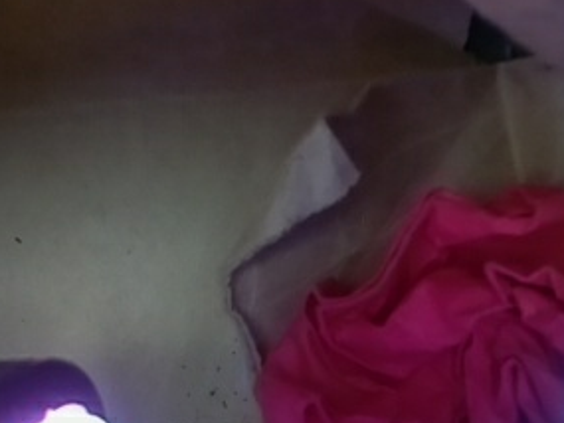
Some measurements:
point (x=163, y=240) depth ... 4 inches
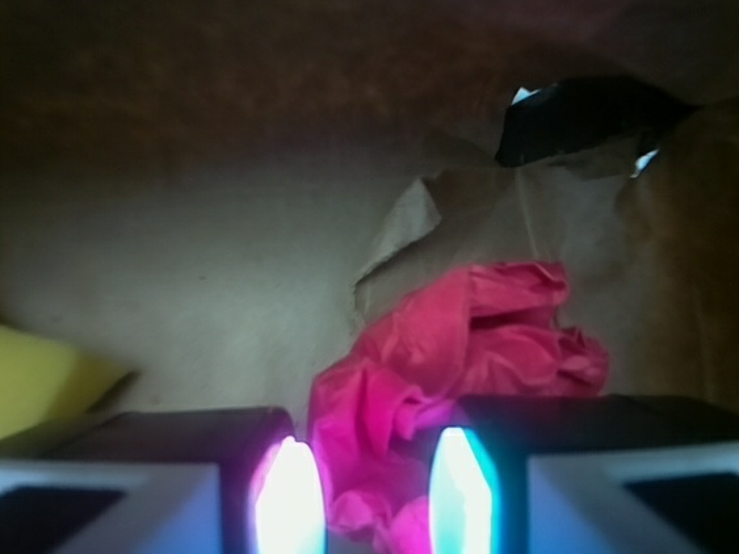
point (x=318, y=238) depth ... 5 inches
